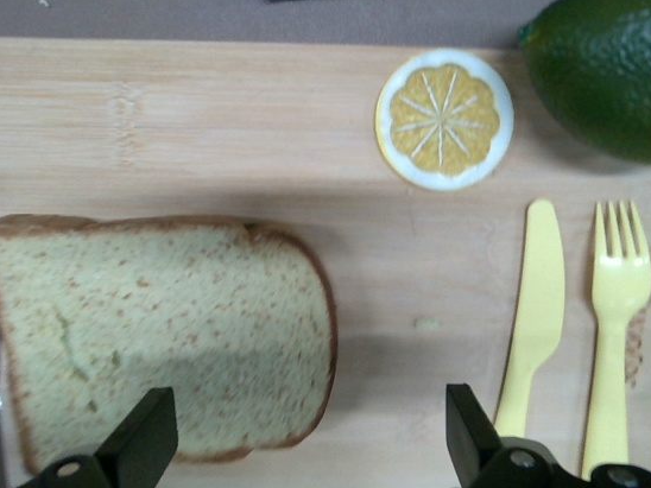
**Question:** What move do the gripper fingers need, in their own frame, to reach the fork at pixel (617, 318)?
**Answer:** About 13.6 cm to the right, 1.2 cm up and 4.4 cm forward.

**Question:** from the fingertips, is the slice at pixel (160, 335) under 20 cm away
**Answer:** Yes.

